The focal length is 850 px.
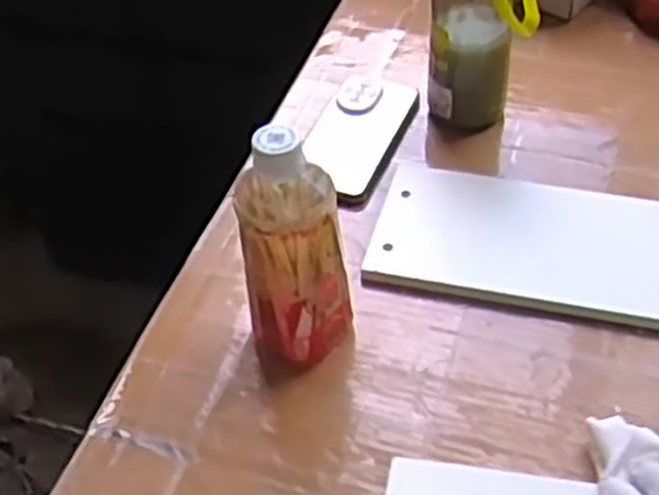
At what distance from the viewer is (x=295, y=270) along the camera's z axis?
0.557 meters

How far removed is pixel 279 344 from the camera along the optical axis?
61.2 centimetres

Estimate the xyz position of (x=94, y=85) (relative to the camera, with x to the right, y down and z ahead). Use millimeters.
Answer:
(-400, -276, 1503)

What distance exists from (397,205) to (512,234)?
4.07 inches

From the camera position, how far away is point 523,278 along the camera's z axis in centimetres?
73.7

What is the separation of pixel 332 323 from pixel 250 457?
0.113 metres

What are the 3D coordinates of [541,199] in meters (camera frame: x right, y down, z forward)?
(0.184, -0.042, 0.723)

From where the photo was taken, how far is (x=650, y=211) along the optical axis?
713 mm

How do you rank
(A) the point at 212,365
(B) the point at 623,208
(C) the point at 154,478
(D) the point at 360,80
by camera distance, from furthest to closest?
(D) the point at 360,80 → (B) the point at 623,208 → (A) the point at 212,365 → (C) the point at 154,478

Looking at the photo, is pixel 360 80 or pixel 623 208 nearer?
pixel 623 208

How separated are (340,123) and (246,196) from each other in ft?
0.982

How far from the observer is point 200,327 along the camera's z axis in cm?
65.6

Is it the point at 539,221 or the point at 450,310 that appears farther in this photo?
the point at 539,221

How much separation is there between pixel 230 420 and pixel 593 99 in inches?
19.78

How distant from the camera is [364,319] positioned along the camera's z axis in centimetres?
66.2

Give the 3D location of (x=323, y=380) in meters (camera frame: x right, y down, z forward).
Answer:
(-0.004, 0.098, 0.622)

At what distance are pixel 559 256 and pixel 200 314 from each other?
1.029 feet

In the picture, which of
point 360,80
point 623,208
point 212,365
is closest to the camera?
point 212,365

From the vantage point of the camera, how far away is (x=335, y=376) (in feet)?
2.057

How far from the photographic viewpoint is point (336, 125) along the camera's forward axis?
815 mm

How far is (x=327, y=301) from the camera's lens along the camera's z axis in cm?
59.1

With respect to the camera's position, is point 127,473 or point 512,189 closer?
point 127,473

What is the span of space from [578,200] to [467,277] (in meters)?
0.118
